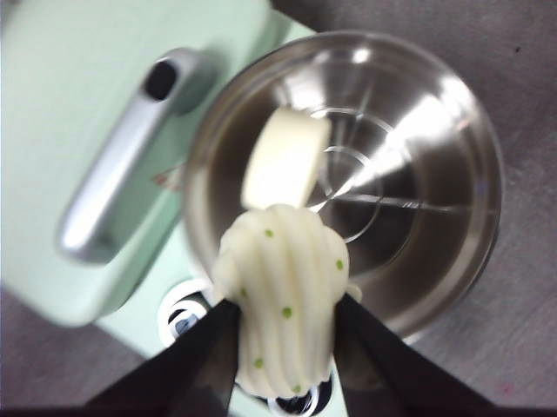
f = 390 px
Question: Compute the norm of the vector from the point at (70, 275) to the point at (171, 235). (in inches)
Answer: 2.7 inches

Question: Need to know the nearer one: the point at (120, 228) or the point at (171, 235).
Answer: the point at (120, 228)

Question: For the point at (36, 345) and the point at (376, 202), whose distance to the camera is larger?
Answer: the point at (36, 345)

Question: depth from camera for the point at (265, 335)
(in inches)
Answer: 4.2 inches

